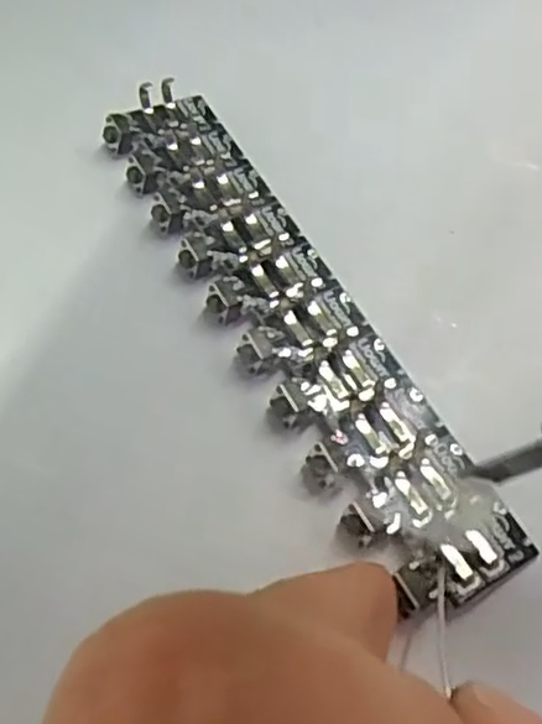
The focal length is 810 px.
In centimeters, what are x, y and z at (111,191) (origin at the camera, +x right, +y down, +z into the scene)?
(-3.1, -3.3, 15.5)

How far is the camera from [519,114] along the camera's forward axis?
0.39 m

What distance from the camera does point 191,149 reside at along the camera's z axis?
15.9 cm

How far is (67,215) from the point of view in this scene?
15.7 centimetres

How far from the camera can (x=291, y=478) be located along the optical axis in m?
0.13

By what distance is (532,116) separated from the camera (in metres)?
0.39

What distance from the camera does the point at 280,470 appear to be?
13.2 centimetres

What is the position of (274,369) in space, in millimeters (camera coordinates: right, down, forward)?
(1, 1, 138)

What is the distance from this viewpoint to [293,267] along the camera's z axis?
14.6cm

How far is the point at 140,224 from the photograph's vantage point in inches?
5.96

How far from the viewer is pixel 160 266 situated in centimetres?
14.8
